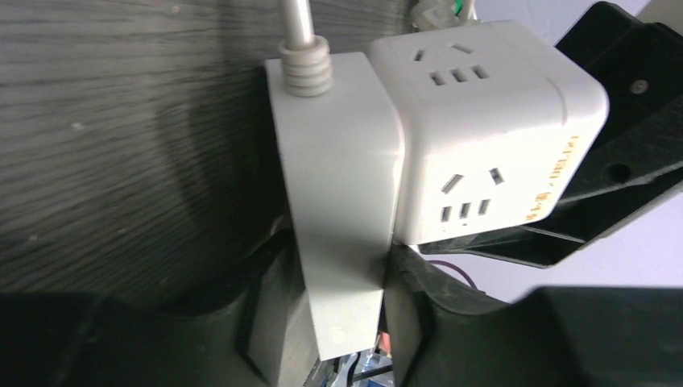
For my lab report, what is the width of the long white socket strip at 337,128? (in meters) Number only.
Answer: 0.030
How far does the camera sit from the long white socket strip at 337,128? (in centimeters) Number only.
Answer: 8.5
